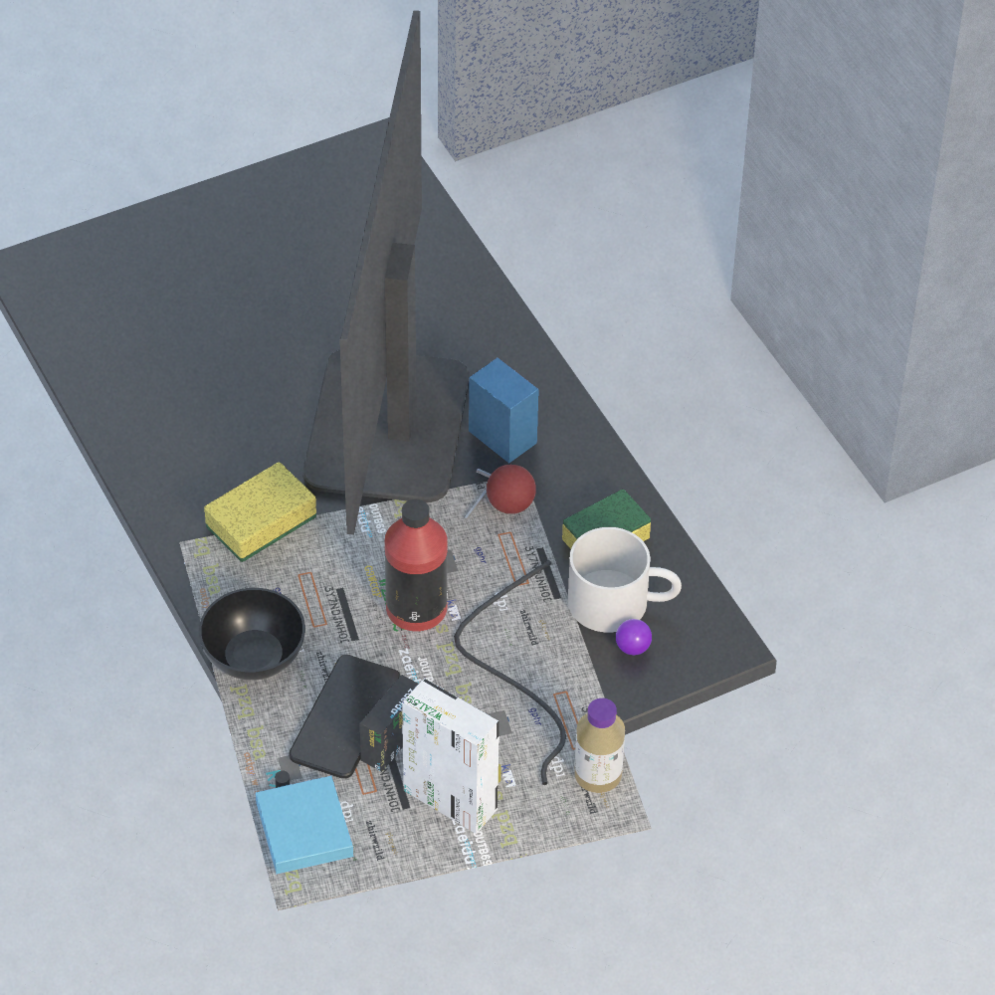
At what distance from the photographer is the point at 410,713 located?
341.1 cm

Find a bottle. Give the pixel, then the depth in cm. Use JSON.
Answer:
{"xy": [416, 569], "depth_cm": 358.2}

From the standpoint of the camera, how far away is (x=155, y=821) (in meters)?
4.57

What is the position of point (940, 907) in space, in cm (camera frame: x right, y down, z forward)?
(60.3, 55.8, 449.0)

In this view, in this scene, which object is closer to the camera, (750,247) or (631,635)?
(631,635)

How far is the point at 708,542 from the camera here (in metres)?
4.90

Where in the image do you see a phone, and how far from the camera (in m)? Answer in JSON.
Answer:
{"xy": [341, 716], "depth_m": 3.579}

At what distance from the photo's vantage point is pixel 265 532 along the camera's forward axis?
3.72 meters

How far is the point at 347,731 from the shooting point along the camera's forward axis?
11.700 ft

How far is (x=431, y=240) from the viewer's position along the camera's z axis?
4.06 meters

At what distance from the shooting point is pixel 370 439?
3.67 m

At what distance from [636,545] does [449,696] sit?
1.183ft

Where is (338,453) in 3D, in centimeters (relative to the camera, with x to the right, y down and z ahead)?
(-18.4, -5.1, 381.9)

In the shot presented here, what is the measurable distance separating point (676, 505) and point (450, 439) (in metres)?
1.16

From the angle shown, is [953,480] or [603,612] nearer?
[603,612]

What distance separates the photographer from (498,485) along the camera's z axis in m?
3.74

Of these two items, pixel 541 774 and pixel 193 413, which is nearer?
pixel 541 774

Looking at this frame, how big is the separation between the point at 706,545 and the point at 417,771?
148.2 cm

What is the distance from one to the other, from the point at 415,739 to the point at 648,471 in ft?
5.26
